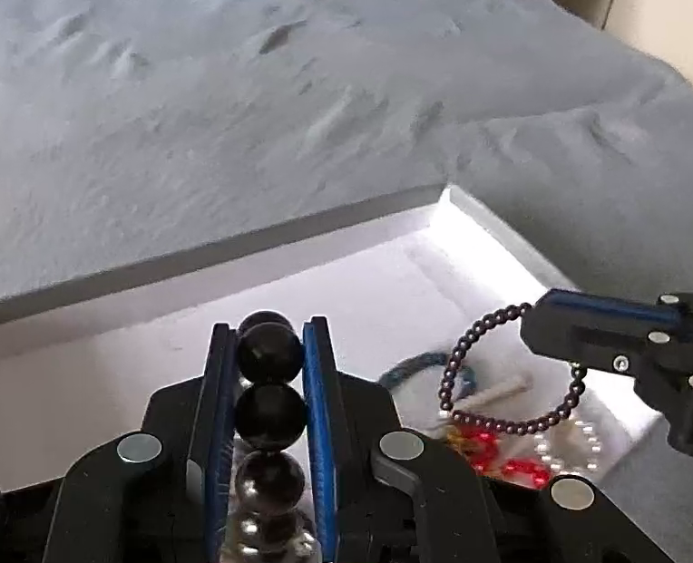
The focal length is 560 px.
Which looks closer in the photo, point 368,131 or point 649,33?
point 368,131

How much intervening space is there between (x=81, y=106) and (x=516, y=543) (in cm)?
44.0

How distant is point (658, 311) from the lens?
162 millimetres

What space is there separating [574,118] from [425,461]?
1.820ft

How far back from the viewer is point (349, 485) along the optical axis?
0.248ft

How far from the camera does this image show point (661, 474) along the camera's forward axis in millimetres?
246

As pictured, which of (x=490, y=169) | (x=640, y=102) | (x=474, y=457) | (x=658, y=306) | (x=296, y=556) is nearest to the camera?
(x=658, y=306)

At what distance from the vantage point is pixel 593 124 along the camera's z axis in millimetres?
541

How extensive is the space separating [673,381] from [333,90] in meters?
0.420

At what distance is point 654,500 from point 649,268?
191mm

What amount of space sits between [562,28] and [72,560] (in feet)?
3.106

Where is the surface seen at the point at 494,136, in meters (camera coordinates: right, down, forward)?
(0.136, -0.127, 0.481)

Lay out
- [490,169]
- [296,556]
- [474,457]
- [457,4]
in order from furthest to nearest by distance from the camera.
1. [457,4]
2. [490,169]
3. [474,457]
4. [296,556]

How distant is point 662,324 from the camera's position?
0.156m

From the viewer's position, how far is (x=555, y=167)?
457 millimetres

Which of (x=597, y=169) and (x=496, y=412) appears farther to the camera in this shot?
(x=597, y=169)

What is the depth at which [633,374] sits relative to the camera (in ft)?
0.485

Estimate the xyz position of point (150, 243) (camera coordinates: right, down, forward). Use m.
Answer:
(-0.113, -0.021, 0.308)

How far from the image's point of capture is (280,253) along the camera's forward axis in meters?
0.286

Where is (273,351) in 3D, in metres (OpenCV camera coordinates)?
(-0.015, 0.014, 0.112)

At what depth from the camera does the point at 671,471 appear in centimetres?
24.7

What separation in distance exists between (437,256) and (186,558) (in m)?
0.282

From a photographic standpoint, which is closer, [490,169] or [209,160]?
[209,160]
